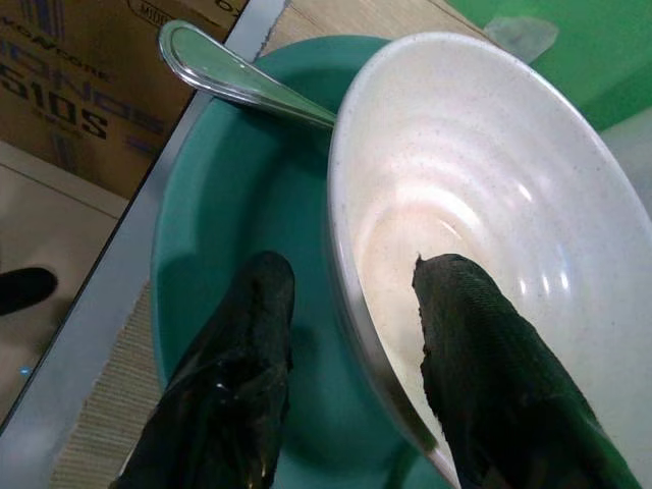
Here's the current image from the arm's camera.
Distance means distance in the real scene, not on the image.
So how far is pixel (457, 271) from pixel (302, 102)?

8.8 centimetres.

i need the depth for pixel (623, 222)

16.4 centimetres.

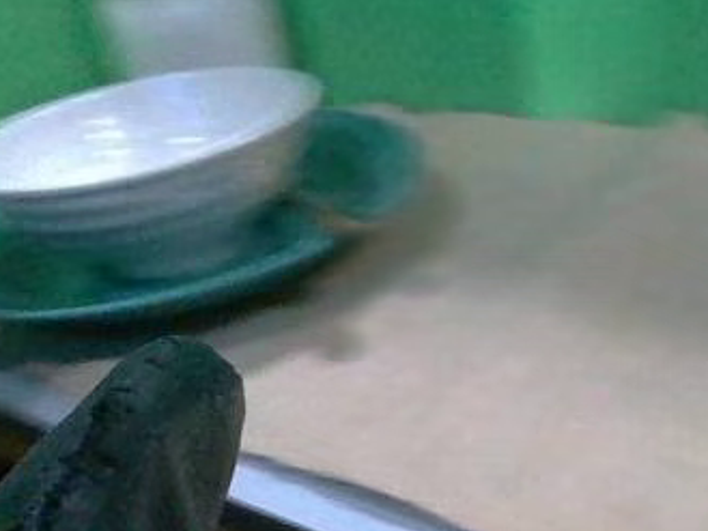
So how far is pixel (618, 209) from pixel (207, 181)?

19.2 centimetres.

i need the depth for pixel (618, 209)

41.1 centimetres.

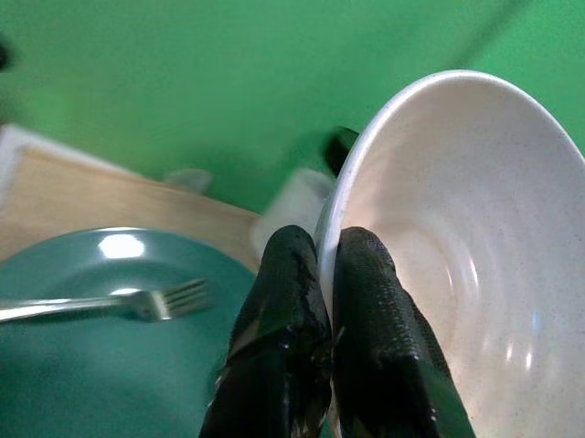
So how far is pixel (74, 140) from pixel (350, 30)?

27.5 centimetres.

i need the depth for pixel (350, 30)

33.5 centimetres.

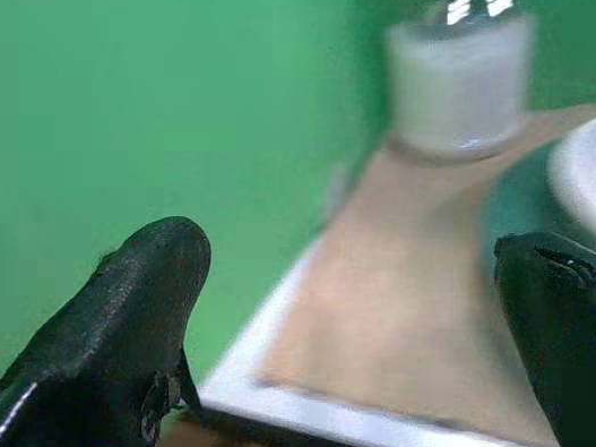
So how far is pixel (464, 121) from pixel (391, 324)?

16.6 centimetres.

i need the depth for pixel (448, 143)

33.8 centimetres.

